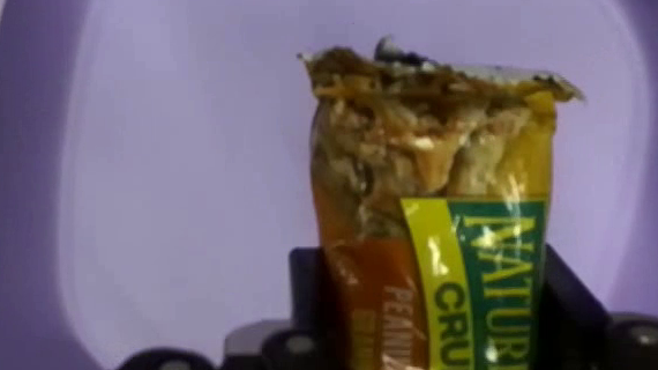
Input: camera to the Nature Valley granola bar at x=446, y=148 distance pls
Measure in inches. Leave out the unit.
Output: 5.7
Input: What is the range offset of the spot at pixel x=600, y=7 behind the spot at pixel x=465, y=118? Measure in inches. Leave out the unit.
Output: 2.8
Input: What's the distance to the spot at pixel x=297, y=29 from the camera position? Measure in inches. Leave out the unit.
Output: 8.7
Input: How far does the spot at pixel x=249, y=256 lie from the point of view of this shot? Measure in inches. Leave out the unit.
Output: 9.3
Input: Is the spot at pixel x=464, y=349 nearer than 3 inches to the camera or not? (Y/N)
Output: N
